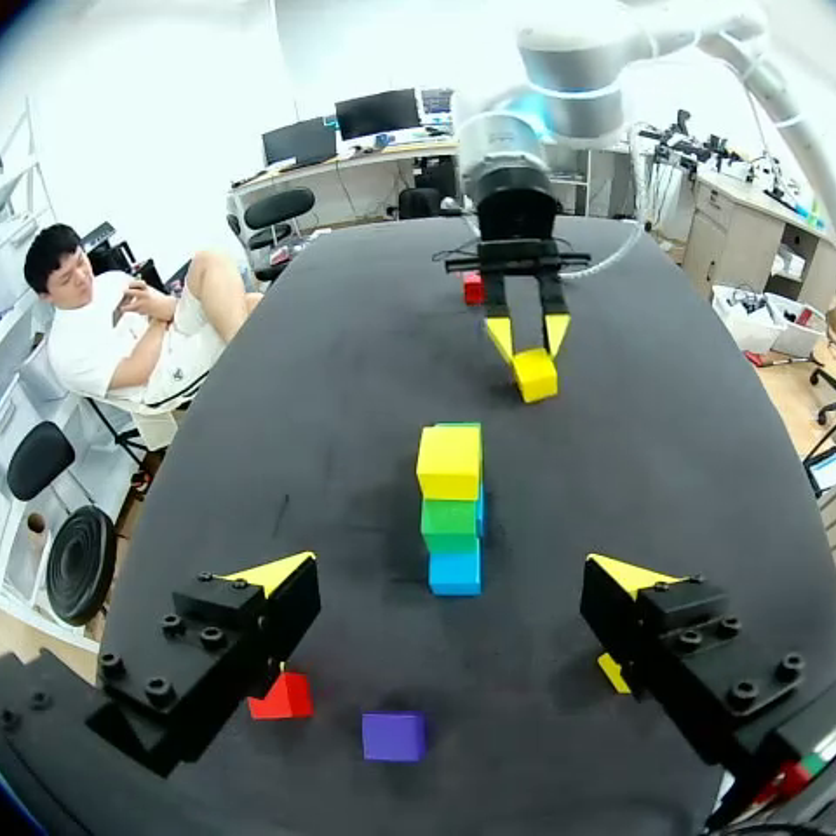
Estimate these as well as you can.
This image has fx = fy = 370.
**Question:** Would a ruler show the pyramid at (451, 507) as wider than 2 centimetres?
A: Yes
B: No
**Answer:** A

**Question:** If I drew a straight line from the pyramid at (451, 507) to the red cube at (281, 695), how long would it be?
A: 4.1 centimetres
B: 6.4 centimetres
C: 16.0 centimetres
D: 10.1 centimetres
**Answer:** C

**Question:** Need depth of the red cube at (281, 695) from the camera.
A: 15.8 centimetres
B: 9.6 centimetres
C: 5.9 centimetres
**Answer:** A

